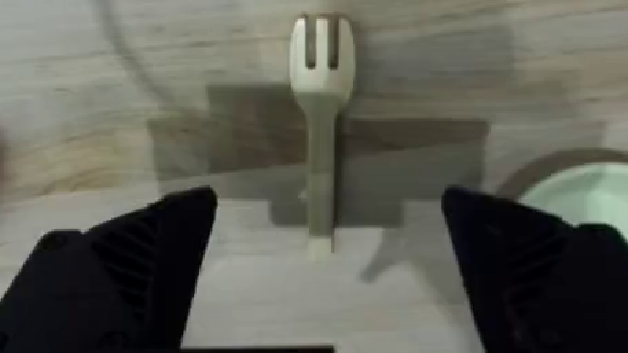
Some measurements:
(1) Tell me the distance between the point at (386, 36) and the point at (278, 67). Report lengths in meters. Answer in JSON.
Solution: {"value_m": 0.044}
(2) From the camera, how far is the point at (278, 67)? Report lengths in meters. Answer in JSON.
Solution: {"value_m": 0.197}
(3) Please verify whether the lens is less than 0.3 m from the point at (588, 69). Answer in JSON.
Solution: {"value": true}
(4) Which sits closer to the camera, the point at (411, 179) or the point at (157, 4), in this frame? Answer in JSON.
Solution: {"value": "point at (157, 4)"}
(5) If I'm looking through this camera, how far away is the point at (301, 153)? Report lengths in meters. Answer in JSON.
Solution: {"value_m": 0.214}
(6) Is the point at (83, 160) more in the foreground than the point at (386, 36)? Answer in JSON.
Solution: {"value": false}
